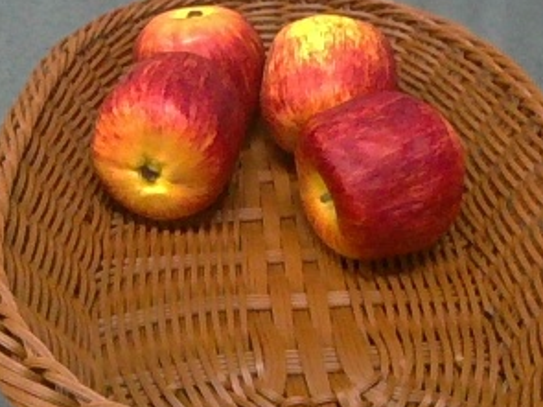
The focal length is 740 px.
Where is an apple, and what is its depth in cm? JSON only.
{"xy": [378, 157], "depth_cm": 28.4}
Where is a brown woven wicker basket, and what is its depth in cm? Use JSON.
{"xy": [300, 396], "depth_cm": 25.8}
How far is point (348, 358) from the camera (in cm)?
27.3
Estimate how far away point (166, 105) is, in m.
0.309
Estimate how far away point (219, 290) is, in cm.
30.4
